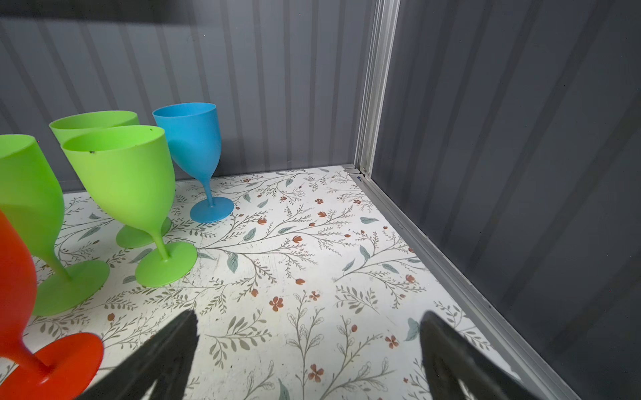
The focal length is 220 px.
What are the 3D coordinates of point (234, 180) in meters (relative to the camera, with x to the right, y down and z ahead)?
(-0.165, -0.031, 0.501)

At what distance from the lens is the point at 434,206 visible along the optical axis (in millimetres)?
400

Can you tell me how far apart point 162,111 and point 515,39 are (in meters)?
0.455

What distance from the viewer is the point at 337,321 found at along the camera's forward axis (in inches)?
9.77

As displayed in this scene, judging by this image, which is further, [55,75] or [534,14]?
[55,75]

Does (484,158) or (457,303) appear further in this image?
(484,158)

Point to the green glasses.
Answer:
[121,173]

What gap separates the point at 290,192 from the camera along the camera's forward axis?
1.523 feet

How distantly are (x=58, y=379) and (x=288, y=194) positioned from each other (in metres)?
0.352

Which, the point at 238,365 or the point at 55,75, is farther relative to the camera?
the point at 55,75

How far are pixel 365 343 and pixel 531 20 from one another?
361mm

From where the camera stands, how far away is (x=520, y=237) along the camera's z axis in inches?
10.64

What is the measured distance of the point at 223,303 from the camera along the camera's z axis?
263 millimetres

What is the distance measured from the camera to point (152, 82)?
432mm

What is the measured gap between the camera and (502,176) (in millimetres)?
282

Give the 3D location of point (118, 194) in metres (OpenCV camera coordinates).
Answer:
(-0.183, -0.001, 0.216)

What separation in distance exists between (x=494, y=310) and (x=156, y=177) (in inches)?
17.76

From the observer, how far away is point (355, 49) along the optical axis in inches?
19.30
